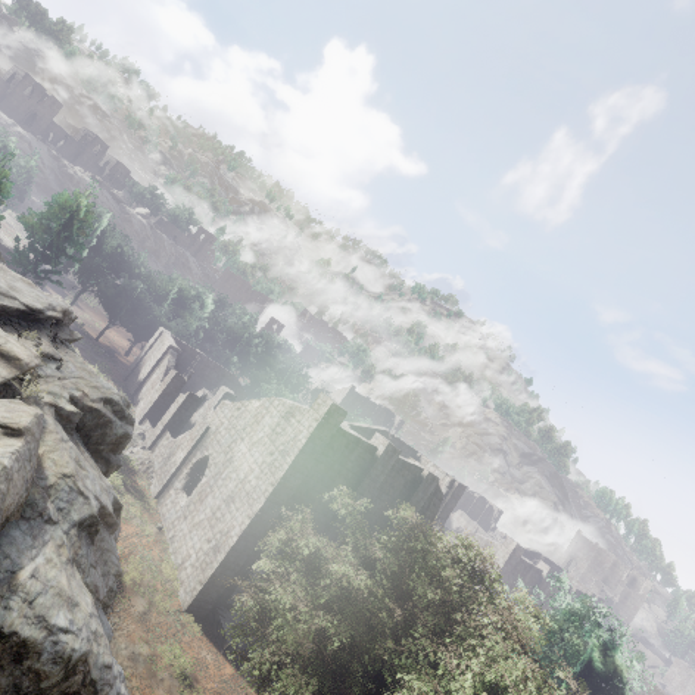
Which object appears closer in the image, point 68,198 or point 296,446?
point 296,446

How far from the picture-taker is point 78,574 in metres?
6.79

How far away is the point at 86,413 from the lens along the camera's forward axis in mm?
10677

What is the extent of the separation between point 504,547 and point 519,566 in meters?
2.27

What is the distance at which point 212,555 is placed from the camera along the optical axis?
25167 mm

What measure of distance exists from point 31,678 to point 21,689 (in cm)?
12

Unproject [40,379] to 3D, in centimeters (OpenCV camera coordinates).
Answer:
(-668, 67, 987)

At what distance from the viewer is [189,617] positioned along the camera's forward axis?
79.2ft

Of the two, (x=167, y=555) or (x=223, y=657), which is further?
(x=167, y=555)

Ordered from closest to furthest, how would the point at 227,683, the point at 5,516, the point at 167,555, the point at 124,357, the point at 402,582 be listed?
the point at 5,516, the point at 402,582, the point at 227,683, the point at 167,555, the point at 124,357

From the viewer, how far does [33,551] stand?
5808 millimetres

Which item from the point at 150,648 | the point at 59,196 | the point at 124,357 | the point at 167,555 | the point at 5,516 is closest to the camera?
the point at 5,516

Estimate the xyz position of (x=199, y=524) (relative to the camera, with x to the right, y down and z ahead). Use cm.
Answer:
(-862, 1009, 2773)

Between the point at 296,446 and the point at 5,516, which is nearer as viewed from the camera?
the point at 5,516

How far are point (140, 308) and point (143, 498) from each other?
29317 millimetres

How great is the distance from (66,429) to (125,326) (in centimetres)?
4857

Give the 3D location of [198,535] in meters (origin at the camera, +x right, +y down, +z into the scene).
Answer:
(-8.56, 10.49, 27.30)

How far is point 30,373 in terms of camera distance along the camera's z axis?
9.62m

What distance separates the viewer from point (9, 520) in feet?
19.1

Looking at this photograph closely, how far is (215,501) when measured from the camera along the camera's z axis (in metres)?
27.9

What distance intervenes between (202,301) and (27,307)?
56.6m

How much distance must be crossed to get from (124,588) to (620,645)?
2582 centimetres

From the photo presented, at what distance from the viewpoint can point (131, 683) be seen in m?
18.3
